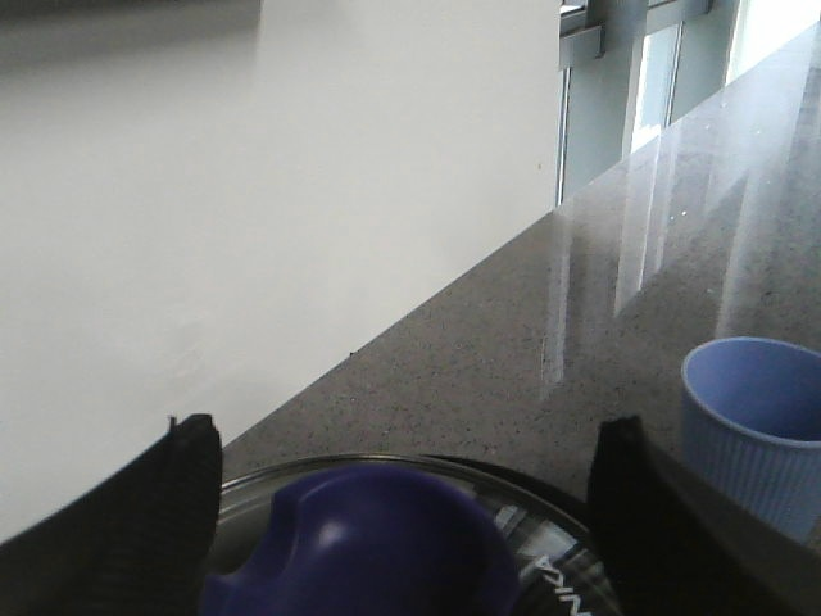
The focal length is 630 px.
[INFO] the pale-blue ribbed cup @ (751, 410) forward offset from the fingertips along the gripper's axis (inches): 7.7
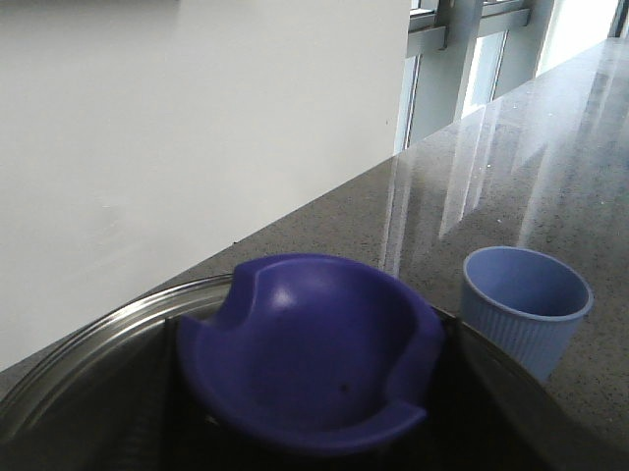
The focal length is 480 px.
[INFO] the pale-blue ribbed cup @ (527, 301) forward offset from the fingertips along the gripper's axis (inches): 8.7
